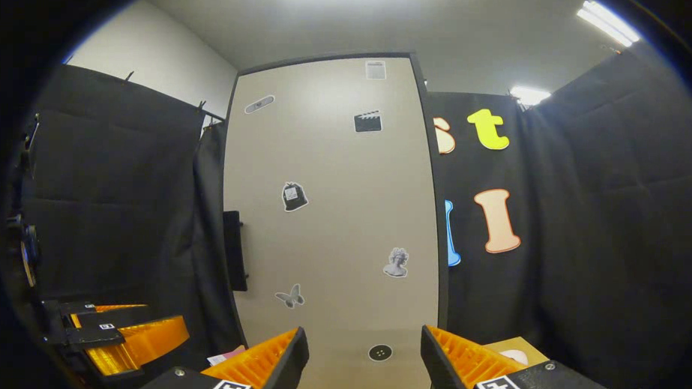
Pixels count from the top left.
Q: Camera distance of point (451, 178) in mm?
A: 983 mm
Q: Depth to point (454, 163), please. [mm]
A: 1012 mm
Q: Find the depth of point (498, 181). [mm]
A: 925 mm
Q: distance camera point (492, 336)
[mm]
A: 671 mm
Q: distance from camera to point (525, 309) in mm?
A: 679 mm
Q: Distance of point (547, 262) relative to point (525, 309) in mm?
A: 245 mm
